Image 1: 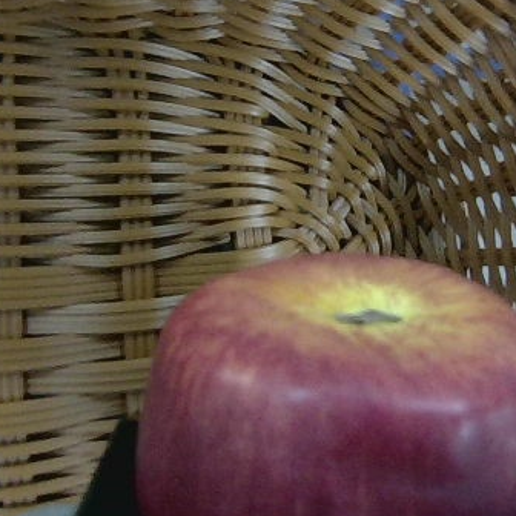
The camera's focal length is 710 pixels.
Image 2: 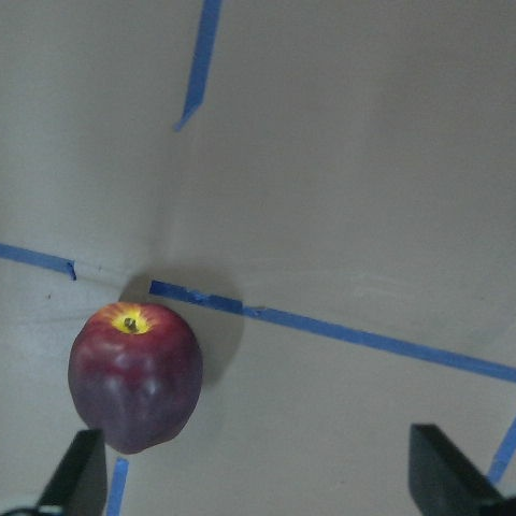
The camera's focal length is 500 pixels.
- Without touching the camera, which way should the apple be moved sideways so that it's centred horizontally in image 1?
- left
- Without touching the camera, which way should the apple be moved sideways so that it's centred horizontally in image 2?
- right
